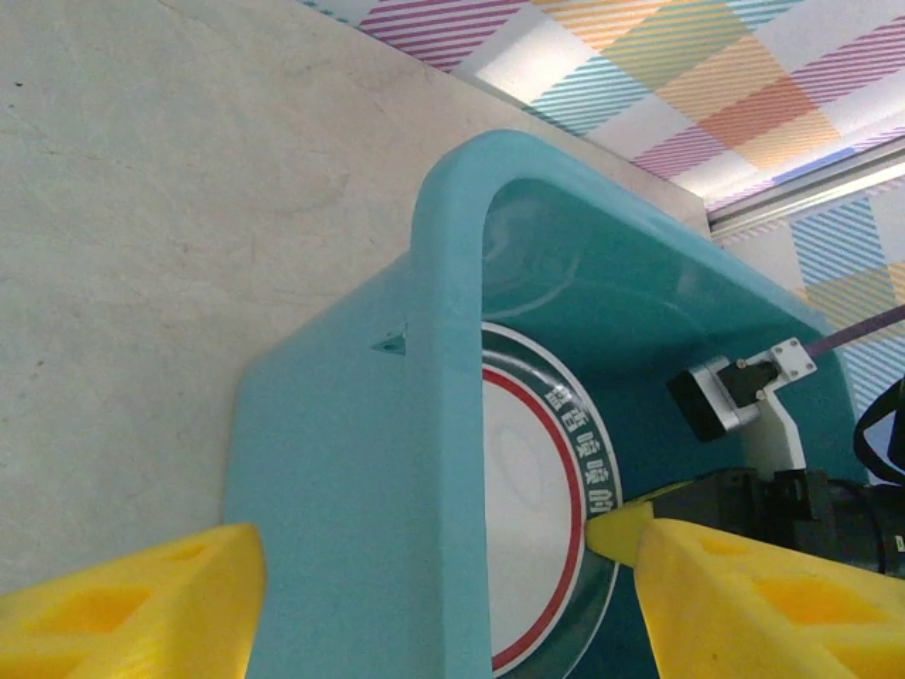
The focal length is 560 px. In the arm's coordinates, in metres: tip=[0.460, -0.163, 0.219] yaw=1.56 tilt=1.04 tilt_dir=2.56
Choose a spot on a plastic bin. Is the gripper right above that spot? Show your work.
Plastic bin: at (357, 470)
Going straight down, the gripper lands at: (131, 551)
Error right in the picture ≈ 0.027 m
Error up in the picture ≈ 0.023 m
Picture right, in the arm's axes = (cos(yaw), sin(yaw)) = (cos(1.56), sin(1.56)) = (0.011, 1.000)
Picture up, in the arm's axes = (-sin(yaw), cos(yaw)) = (-1.000, 0.011)
Move = error right × picture right + error up × picture up = 0.027 × (0.011, 1.000) + 0.023 × (-1.000, 0.011) = (-0.023, 0.027) m
Goal = tip + move = (0.460, -0.163) + (-0.023, 0.027) = (0.437, -0.136) m
Length of the move = √((-0.023)² + 0.027²) = 0.035 m
Lined up (within 0.02 m)? 0.035 ≥ 0.02, so no
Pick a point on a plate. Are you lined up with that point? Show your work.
Plate: at (552, 473)
Going straight down, the gripper lands at: (131, 551)
Error right in the picture ≈ 0.174 m
Error up in the picture ≈ 0.038 m
Picture right, in the arm's axes = (cos(yaw), sin(yaw)) = (cos(1.56), sin(1.56)) = (0.011, 1.000)
Picture up, in the arm's axes = (-sin(yaw), cos(yaw)) = (-1.000, 0.011)
Move = error right × picture right + error up × picture up = 0.174 × (0.011, 1.000) + 0.038 × (-1.000, 0.011) = (-0.036, 0.174) m
Goal = tip + move = (0.460, -0.163) + (-0.036, 0.174) = (0.424, 0.011) m
Length of the move = √((-0.036)² + 0.174²) = 0.178 m
Lined up (within 0.02 m)? 0.178 ≥ 0.02, so no
